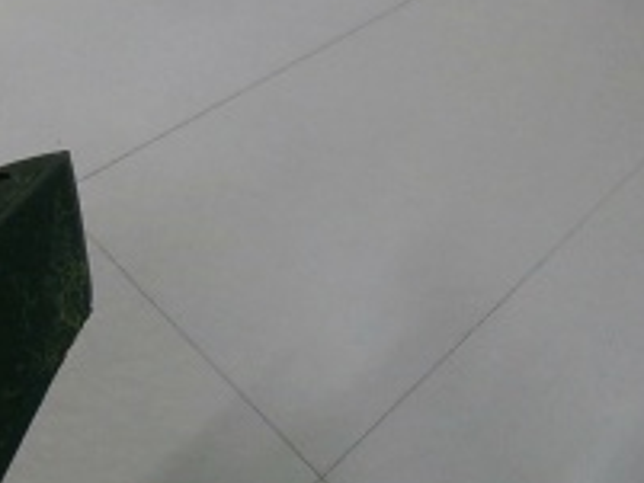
point (504, 209) z-depth: 17.8 cm.
point (129, 430) z-depth: 13.2 cm.
point (360, 135) z-depth: 18.9 cm.
point (402, 84) z-depth: 20.4 cm.
point (315, 289) z-depth: 15.7 cm.
point (238, 324) z-depth: 14.9 cm.
range point (581, 302) to point (315, 289): 6.3 cm.
